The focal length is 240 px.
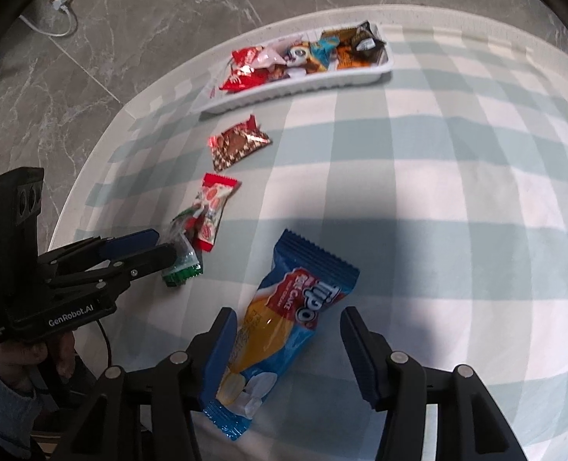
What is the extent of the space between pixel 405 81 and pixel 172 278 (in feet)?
1.01

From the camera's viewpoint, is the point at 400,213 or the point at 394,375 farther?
the point at 400,213

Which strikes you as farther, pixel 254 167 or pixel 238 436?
pixel 254 167

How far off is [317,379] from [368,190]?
0.438 ft

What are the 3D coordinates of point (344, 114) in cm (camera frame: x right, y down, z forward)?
(5.8, -11.4, 20.7)

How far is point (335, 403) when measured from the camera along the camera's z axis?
11.2cm

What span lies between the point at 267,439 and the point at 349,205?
175 mm

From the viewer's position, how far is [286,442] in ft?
0.35

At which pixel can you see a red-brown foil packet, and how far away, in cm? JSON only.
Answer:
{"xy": [238, 146], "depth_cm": 22.3}

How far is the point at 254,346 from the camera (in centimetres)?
11.7

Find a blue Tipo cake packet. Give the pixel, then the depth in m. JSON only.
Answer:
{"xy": [306, 293], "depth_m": 0.123}

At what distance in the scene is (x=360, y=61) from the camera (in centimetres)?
22.5

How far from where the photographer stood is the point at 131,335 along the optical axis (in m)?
0.20

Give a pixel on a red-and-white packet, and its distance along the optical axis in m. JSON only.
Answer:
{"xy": [212, 207], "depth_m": 0.199}

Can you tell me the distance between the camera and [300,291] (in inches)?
4.85

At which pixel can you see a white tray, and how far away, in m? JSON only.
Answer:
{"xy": [287, 89], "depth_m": 0.240}

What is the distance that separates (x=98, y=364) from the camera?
0.20 metres

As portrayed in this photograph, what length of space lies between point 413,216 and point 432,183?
0.108 ft

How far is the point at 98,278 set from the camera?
11.4 cm

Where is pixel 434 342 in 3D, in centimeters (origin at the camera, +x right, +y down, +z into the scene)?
(8.7, 6.3, 10.6)

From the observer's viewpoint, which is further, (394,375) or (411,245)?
(411,245)
